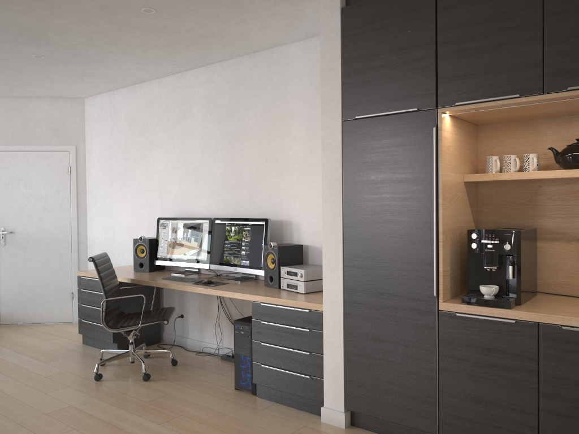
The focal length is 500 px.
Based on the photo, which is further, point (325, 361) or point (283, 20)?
point (283, 20)

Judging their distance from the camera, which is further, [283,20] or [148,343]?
[148,343]

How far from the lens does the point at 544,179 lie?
2.78m

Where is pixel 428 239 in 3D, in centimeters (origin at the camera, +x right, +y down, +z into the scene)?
(76, 12, 275)

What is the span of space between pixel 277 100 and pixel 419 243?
6.40 ft

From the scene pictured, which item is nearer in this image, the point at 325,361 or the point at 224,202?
the point at 325,361

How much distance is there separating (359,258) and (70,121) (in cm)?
447

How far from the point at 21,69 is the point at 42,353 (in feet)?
8.87

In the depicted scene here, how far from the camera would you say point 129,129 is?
5.46m

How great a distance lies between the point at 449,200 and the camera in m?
2.79

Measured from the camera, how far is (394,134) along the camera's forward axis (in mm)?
2860

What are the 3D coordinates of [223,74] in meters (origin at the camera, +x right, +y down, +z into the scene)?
(-0.60, -1.29, 4.54)

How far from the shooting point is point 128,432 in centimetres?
308

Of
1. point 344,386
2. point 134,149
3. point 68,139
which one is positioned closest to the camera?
point 344,386

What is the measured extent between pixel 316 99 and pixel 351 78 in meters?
0.91

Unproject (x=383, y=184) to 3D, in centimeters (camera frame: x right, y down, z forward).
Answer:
(54, -19, 291)

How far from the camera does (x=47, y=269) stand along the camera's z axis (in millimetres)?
5987

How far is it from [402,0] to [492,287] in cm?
165

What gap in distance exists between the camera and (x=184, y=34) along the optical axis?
3816 mm

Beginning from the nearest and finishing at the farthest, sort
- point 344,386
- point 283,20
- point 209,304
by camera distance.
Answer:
1. point 344,386
2. point 283,20
3. point 209,304

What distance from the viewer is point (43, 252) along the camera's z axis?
5.98 m

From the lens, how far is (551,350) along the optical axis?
2385mm

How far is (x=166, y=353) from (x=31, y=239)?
2478mm
